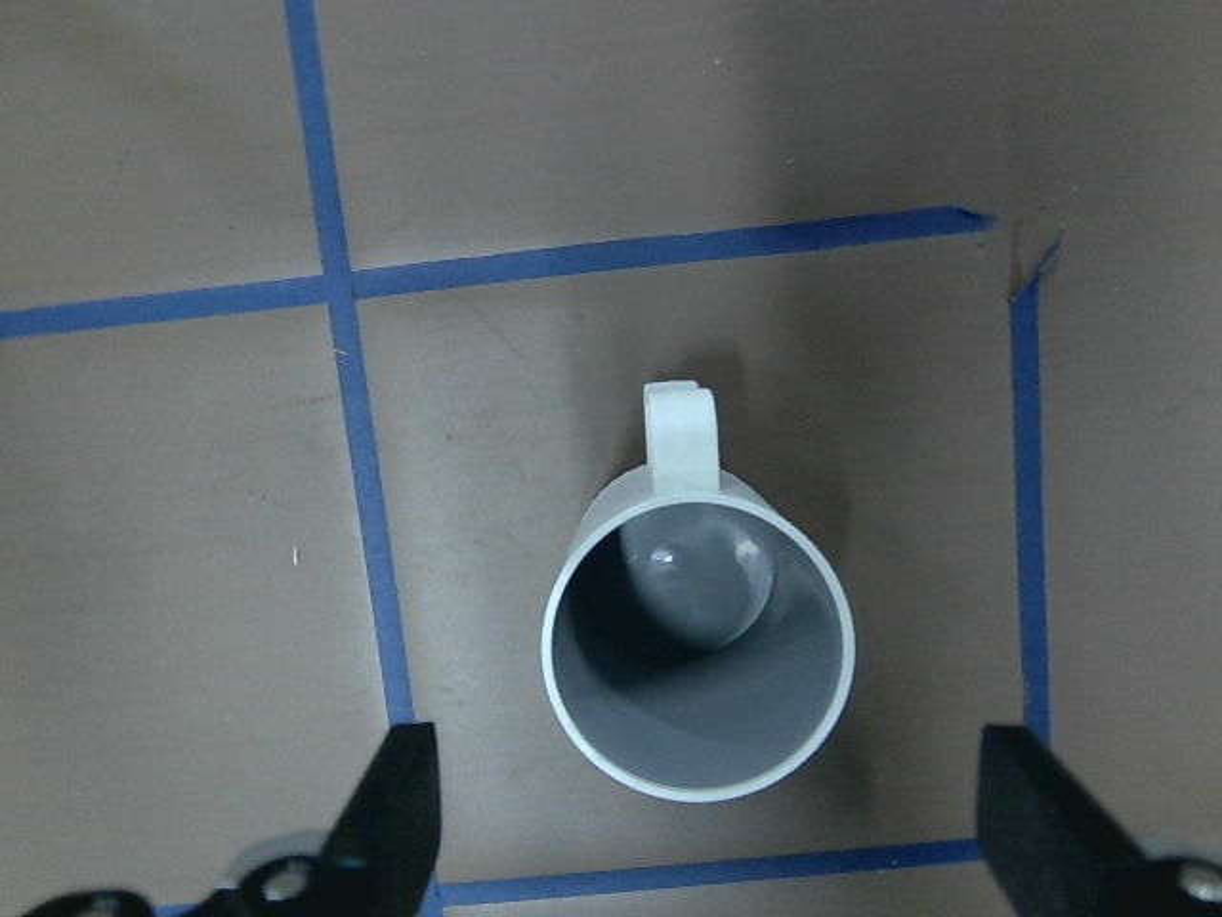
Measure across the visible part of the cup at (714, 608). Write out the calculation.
Real size ≈ 8.0 cm
Opposite edges: (573, 541), (850, 674)
Size in the image = √((850 − 573)² + (674 − 541)²) = 307 px
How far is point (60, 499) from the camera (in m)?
0.326
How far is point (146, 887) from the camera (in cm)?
35.3
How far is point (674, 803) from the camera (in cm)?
34.6
